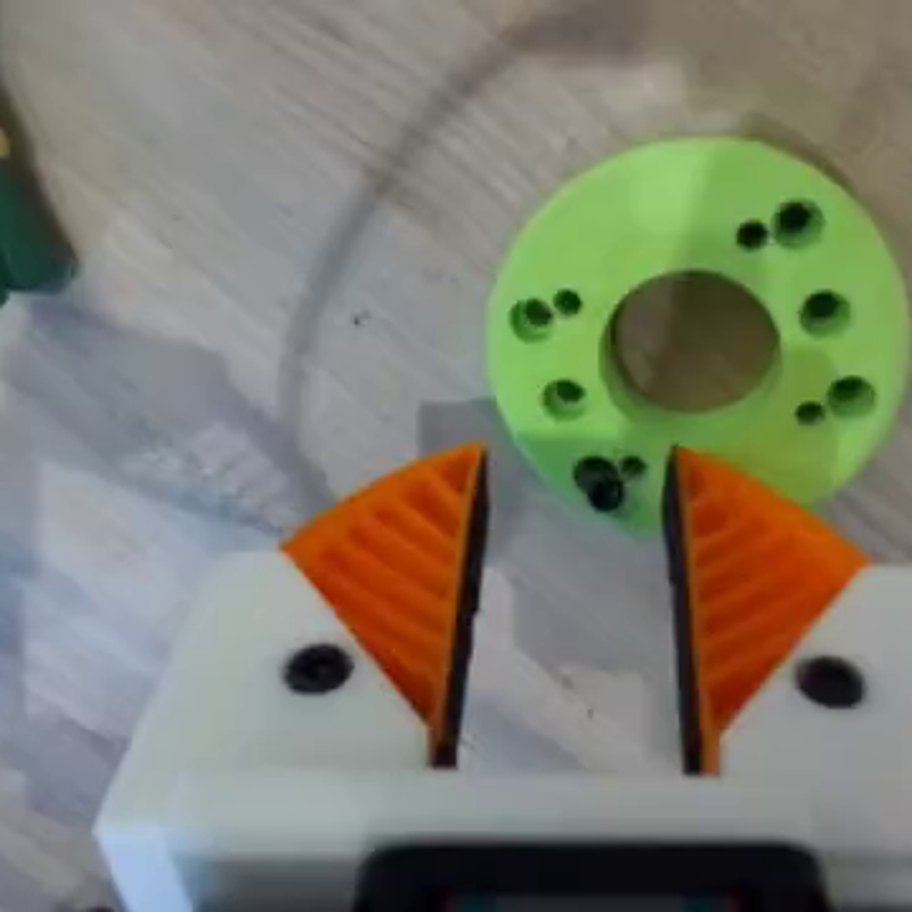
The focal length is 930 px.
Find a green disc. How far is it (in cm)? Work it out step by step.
Pixel: (720, 206)
Endpoints: (491, 361), (906, 295)
Size in pixels = √((906 - 491)² + (361 - 295)²) = 420 px
Actual size ≈ 8.6 cm
Depth = focal length × actual size / size in pixels = 930 × 8.6 / 420 = 19.0 cm
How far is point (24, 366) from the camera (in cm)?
25.0
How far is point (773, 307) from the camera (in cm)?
18.8
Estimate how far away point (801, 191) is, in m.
0.180
